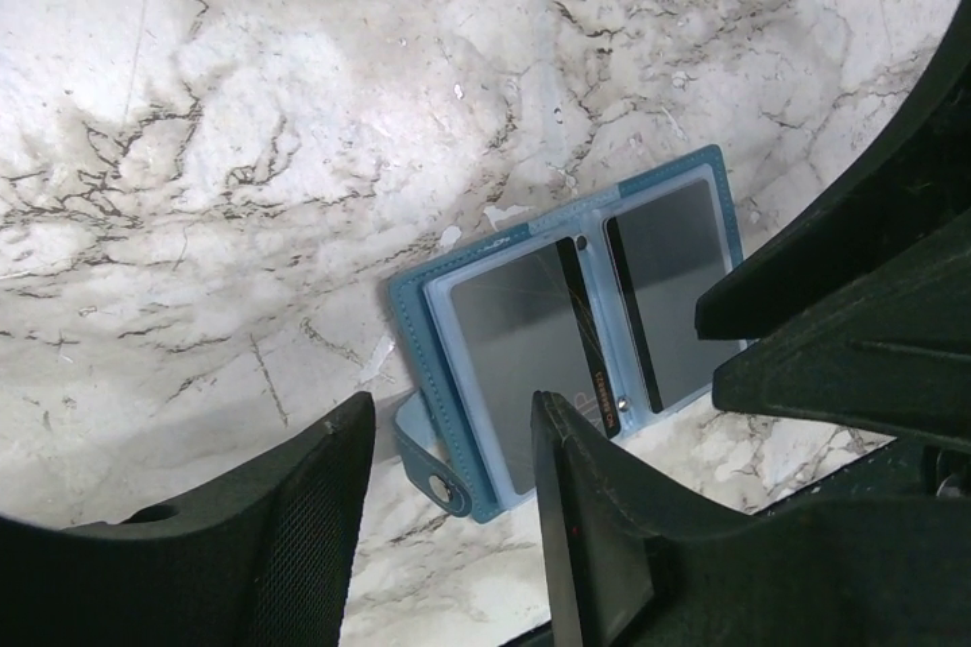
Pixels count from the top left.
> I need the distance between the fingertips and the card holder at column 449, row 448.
about 6.9 cm
